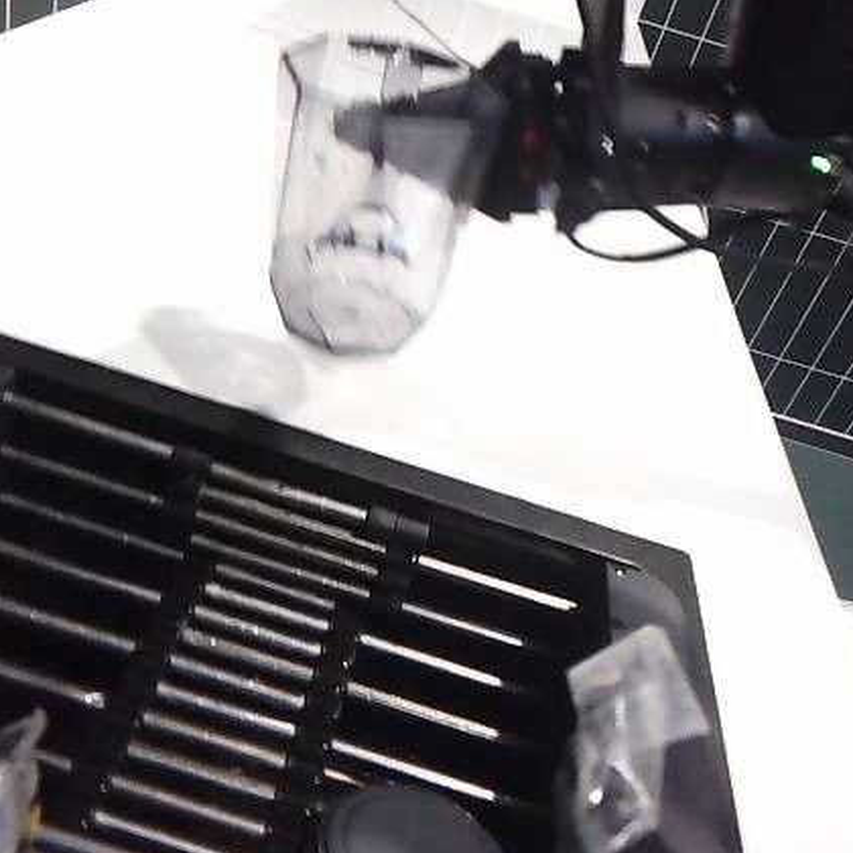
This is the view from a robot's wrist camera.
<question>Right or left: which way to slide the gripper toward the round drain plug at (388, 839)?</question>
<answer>Right</answer>
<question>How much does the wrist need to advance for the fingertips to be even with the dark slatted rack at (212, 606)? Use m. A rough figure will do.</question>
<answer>0.28 meters</answer>
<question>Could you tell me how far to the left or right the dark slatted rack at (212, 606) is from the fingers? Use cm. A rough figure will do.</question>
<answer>7 centimeters left</answer>
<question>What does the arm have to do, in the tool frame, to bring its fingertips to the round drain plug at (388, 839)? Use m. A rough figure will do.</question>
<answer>0.01 meters right, 0.24 meters down and 0.17 meters forward</answer>
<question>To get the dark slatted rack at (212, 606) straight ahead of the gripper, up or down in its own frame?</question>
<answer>Down</answer>
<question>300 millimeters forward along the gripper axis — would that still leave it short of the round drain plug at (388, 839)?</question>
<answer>Nope</answer>
